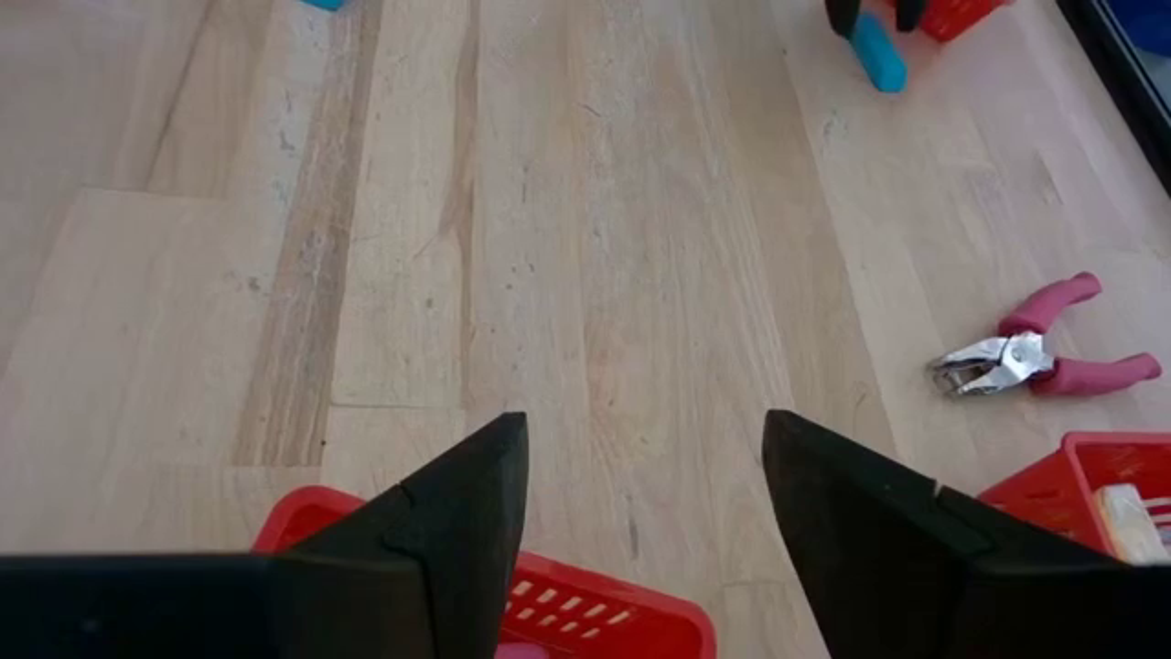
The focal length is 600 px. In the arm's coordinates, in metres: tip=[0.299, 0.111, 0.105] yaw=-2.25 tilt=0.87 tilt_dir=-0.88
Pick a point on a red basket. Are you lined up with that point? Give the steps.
Red basket: at (579, 612)
Where the gripper would land if it went straight down: (544, 531)
Offset right in the image ≈ 0.004 m
Offset up in the image ≈ -0.026 m
Image right, in the arm's axes = (cos(yaw), sin(yaw)) = (cos(-2.25), sin(-2.25)) = (-0.628, -0.778)
Image up, in the arm's axes = (-sin(yaw), cos(yaw)) = (0.778, -0.628)
Move = offset right · image right + offset up · image up = 0.004 · (-0.628, -0.778) + (-0.026) · (0.778, -0.628) = (-0.023, 0.013) m
Target = tip + move = (0.299, 0.111) + (-0.023, 0.013) = (0.276, 0.124) m
Distance to move = √((-0.023)² + 0.013²) = 0.026 m
Lined up (within 0.02 m)? 0.026 ≥ 0.02, so no
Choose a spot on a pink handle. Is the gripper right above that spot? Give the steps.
Pink handle: at (1031, 319)
Where the gripper would land if it went straight down: (544, 531)
Offset right in the image ≈ 0.243 m
Offset up in the image ≈ 0.110 m
Image right, in the arm's axes = (cos(yaw), sin(yaw)) = (cos(-2.25), sin(-2.25)) = (-0.628, -0.778)
Image up, in the arm's axes = (-sin(yaw), cos(yaw)) = (0.778, -0.628)
Move = offset right · image right + offset up · image up = 0.243 · (-0.628, -0.778) + 0.110 · (0.778, -0.628) = (-0.067, -0.258) m
Target = tip + move = (0.299, 0.111) + (-0.067, -0.258) = (0.232, -0.147) m
Distance to move = √((-0.067)² + (-0.258)²) = 0.267 m
Lined up (within 0.02 m)? 0.267 ≥ 0.02, so no
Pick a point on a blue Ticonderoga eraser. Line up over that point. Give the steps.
Blue Ticonderoga eraser: at (884, 64)
Where the gripper would land if it went straight down: (544, 531)
Offset right in the image ≈ 0.207 m
Offset up in the image ≈ 0.290 m
Image right, in the arm's axes = (cos(yaw), sin(yaw)) = (cos(-2.25), sin(-2.25)) = (-0.628, -0.778)
Image up, in the arm's axes = (-sin(yaw), cos(yaw)) = (0.778, -0.628)
Move = offset right · image right + offset up · image up = 0.207 · (-0.628, -0.778) + 0.290 · (0.778, -0.628) = (0.096, -0.343) m
Target = tip + move = (0.299, 0.111) + (0.096, -0.343) = (0.395, -0.232) m
Distance to move = √(0.096² + (-0.343)²) = 0.356 m
Lined up before the move (within 0.02 m)? 0.356 ≥ 0.02, so no
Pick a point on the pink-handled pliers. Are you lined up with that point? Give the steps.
Pink-handled pliers: at (1007, 359)
Where the gripper would land if it went straight down: (544, 531)
Offset right in the image ≈ 0.219 m
Offset up in the image ≈ 0.085 m
Image right, in the arm's axes = (cos(yaw), sin(yaw)) = (cos(-2.25), sin(-2.25)) = (-0.628, -0.778)
Image up, in the arm's axes = (-sin(yaw), cos(yaw)) = (0.778, -0.628)
Move = offset right · image right + offset up · image up = 0.219 · (-0.628, -0.778) + 0.085 · (0.778, -0.628) = (-0.071, -0.224) m
Target = tip + move = (0.299, 0.111) + (-0.071, -0.224) = (0.228, -0.113) m
Distance to move = √((-0.071)² + (-0.224)²) = 0.235 m
Lined up (within 0.02 m)? 0.235 ≥ 0.02, so no
